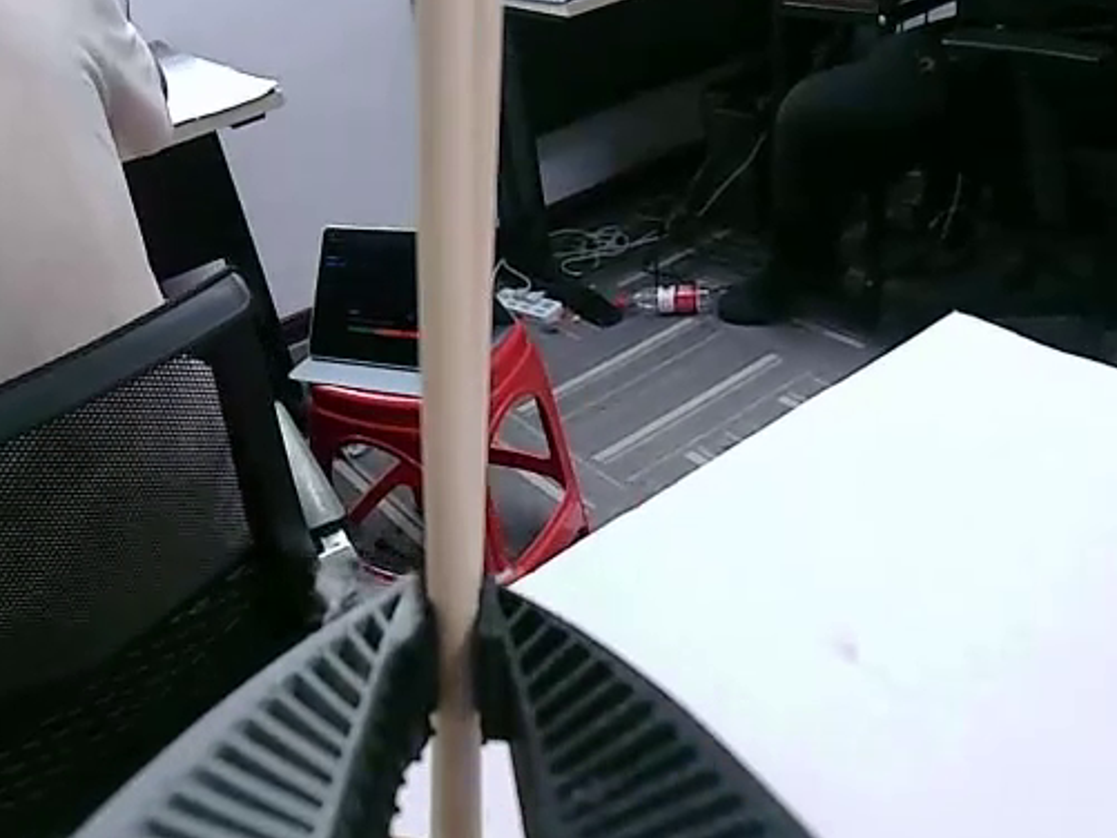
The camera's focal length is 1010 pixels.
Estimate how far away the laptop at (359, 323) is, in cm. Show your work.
Real span: about 20.3 cm
Edges: (355, 387), (367, 227)
Span in pixels = sqrt((367 - 355)^2 + (387 - 227)^2) = 160 px
Depth = focal length * real span / span in pixels = 1010 * 20.3 / 160 = 128.1 cm
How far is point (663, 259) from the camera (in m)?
2.213
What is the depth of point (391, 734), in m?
0.110
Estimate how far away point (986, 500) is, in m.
0.539
